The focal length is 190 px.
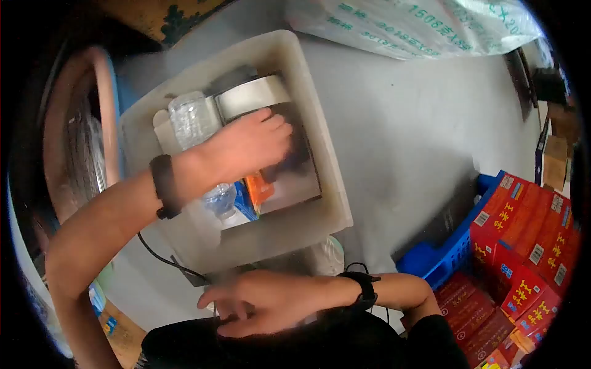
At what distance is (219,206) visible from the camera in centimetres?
27.8

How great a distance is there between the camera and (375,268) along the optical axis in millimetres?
559

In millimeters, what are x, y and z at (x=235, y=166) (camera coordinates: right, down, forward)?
(-72, -23, 213)

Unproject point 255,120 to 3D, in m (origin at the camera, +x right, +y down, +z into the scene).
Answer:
(-0.054, -0.082, 0.225)

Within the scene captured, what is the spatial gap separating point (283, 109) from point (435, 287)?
0.673 meters

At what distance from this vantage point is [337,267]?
0.455 meters

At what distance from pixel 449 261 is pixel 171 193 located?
0.689 meters

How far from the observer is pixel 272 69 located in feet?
0.814

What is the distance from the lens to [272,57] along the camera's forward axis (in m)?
0.227

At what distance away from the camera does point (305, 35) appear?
1.209ft

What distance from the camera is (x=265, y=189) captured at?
1.186ft

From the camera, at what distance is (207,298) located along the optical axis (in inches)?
7.11

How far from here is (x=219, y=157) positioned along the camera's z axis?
19.3 cm

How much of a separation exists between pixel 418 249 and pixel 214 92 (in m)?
0.704

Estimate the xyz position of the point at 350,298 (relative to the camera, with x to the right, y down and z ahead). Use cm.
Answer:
(6.1, 13.2, 18.6)
